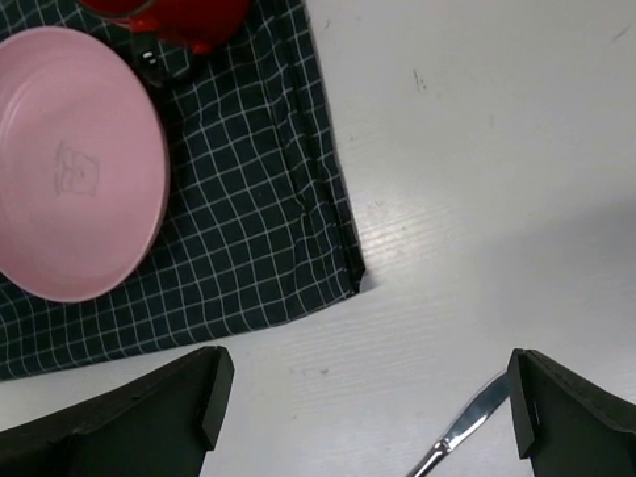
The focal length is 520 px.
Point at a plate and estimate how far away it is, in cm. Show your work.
Pixel: (62, 153)
Edges: (61, 28), (61, 301)
Apparent size = 301 − 28 = 273 px
Physical size ≈ 19.9 cm
Depth = focal length × physical size / apparent size = 520 × 19.9 / 273 = 37.9 cm
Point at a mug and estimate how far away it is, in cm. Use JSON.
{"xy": [193, 15], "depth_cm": 30.7}
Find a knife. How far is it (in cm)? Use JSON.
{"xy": [494, 394], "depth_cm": 35.4}
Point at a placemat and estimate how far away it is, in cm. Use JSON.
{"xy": [254, 251], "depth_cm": 37.5}
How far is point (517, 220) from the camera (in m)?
0.331
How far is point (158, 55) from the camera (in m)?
0.330
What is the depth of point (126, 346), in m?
0.417
